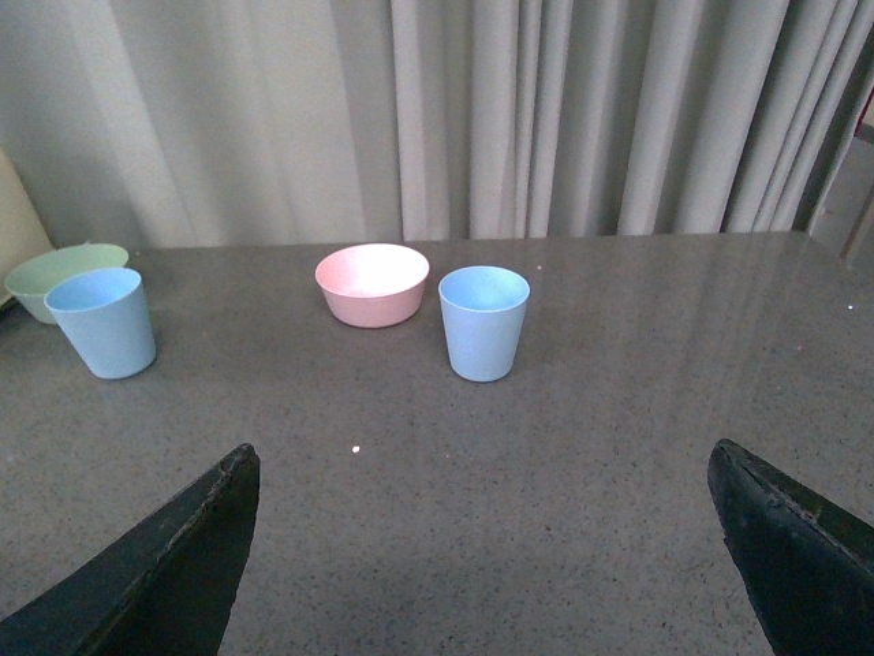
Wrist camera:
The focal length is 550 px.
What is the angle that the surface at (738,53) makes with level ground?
85°.
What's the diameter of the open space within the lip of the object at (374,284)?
4.7 inches.
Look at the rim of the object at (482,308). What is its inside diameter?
2.9 inches.
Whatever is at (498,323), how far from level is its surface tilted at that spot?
80°.
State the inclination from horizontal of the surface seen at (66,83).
87°.
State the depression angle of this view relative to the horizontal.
33°.
